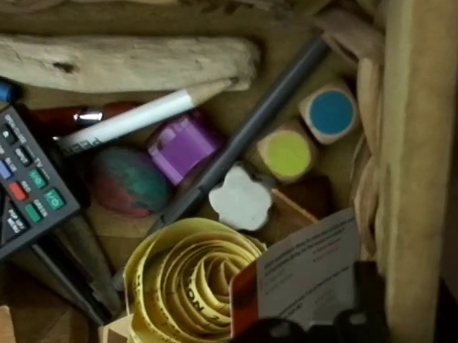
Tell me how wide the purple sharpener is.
29 mm.

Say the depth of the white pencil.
206 mm.

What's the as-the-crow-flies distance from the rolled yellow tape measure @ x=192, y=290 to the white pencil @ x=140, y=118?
70 mm.

